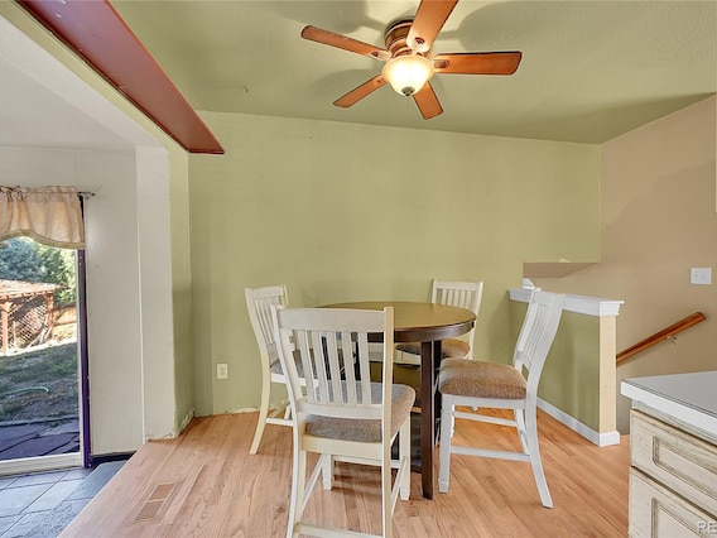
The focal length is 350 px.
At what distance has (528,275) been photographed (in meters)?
3.58

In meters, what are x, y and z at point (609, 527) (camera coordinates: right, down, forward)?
(1.10, 1.13, 1.45)

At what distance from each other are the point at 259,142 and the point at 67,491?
2.98m

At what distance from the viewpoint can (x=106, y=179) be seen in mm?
2908

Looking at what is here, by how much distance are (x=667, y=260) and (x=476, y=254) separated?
4.80 feet

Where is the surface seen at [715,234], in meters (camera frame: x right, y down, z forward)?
(2.52, -0.25, 2.31)

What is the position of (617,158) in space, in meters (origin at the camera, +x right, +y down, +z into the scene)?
(2.36, -1.00, 3.02)

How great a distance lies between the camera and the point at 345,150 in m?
2.83

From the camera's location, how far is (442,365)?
6.41ft

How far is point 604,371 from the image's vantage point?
2.13 meters

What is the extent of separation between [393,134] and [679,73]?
1.88m

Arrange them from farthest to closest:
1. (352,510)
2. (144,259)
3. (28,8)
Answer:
(144,259) → (352,510) → (28,8)

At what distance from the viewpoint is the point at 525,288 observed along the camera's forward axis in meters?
3.05

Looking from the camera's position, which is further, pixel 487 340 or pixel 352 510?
pixel 487 340

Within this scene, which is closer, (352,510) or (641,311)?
(352,510)

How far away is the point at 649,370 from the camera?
9.02ft

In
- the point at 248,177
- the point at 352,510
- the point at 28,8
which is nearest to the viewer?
the point at 28,8

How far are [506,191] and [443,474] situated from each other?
239 centimetres

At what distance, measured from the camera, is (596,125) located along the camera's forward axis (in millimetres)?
2762

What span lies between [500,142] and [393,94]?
4.20ft

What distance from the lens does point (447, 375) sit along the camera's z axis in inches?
70.2

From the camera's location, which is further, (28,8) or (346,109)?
(346,109)

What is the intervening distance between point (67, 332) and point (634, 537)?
12.2ft
